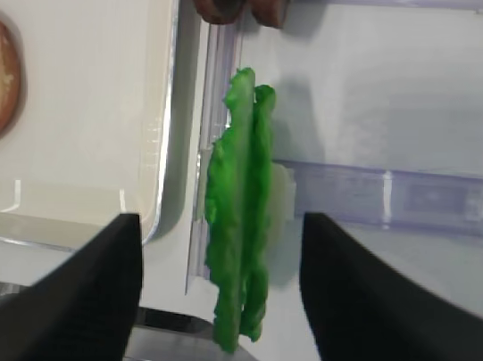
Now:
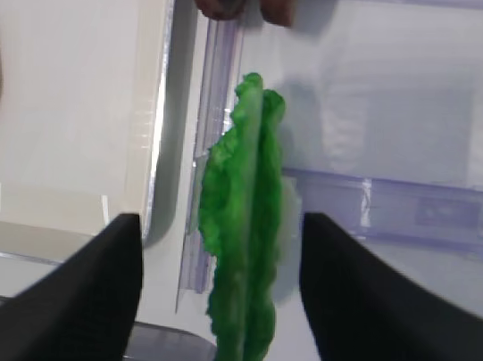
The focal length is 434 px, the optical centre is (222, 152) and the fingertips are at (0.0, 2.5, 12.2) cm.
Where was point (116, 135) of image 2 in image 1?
[129, 133]
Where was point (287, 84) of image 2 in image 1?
[283, 83]
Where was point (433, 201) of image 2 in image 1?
[422, 188]
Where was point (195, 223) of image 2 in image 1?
[201, 212]
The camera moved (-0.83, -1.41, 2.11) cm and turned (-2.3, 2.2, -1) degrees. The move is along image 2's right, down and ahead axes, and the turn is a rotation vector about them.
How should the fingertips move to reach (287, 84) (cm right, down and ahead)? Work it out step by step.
In image 1: (283, 83)
Lens distortion: small
With the camera's turn undone = (283, 83) rotated by (2.3, -2.2, 1) degrees = (268, 66)
Shift in x = 268 − 287 = -19 px
Pixels from centre = 268 − 222 = 46 px
Depth = (focal length × move right − pixels from centre × move ahead) ÷ shift = (434 × (-0.83) − 46 × 2.11) ÷ (-19) = (-360.22 − 97.06) ÷ (-19) = -457.28 ÷ (-19) = 24.1 cm
Right of the camera = (x − centre x) × depth ÷ focal length = (287 − 222) × 24.1 ÷ 434 = 3.6 cm
Down from the camera = (y − centre y) × depth ÷ focal length = (84 − 152) × 24.1 ÷ 434 = -3.8 cm
From the fingertips = (right, down, depth) − fingertips = (3.6, -3.8, 24.1) − (0.0, 2.5, 12.2) = (3.6, -6.3, 11.9) cm
Between the fingers? no
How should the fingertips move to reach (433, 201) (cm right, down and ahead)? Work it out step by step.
In image 1: (422, 188)
Lens distortion: small
With the camera's turn undone = (422, 188) rotated by (2.3, -2.2, 1) degrees = (401, 173)
Shift in x = 401 − 433 = -32 px
Pixels from centre = 401 − 222 = 179 px
Depth = (focal length × move right − pixels from centre × move ahead) ÷ shift = (434 × (-0.83) − 179 × 2.11) ÷ (-32) = (-360.22 − 377.69) ÷ (-32) = -737.91 ÷ (-32) = 23.1 cm
Right of the camera = (x − centre x) × depth ÷ focal length = (433 − 222) × 23.1 ÷ 434 = 11.2 cm
Down from the camera = (y − centre y) × depth ÷ focal length = (201 − 152) × 23.1 ÷ 434 = 2.6 cm
From the fingertips = (right, down, depth) − fingertips = (11.2, 2.6, 23.1) − (0.0, 2.5, 12.2) = (11.2, 0.1, 10.9) cm
Between the fingers? no
